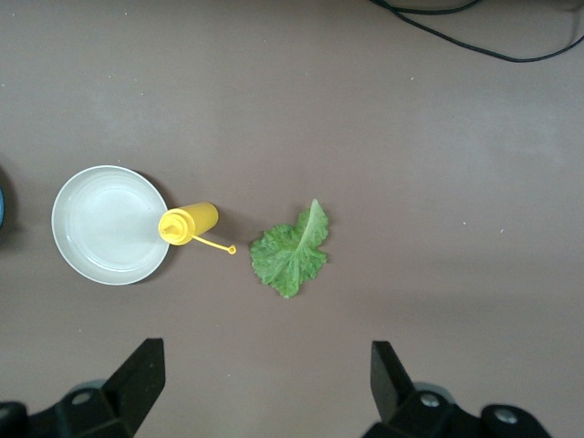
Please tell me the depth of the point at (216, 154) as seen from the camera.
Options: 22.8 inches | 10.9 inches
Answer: 22.8 inches
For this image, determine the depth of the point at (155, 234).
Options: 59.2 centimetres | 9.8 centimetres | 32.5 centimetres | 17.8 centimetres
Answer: 59.2 centimetres
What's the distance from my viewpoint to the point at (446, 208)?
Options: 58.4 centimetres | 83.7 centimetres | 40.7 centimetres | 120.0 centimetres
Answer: 58.4 centimetres
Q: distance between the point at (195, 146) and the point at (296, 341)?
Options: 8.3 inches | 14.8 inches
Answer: 14.8 inches
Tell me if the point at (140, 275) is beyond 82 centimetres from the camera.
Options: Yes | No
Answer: No
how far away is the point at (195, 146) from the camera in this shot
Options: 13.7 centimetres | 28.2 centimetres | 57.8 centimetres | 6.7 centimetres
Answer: 57.8 centimetres
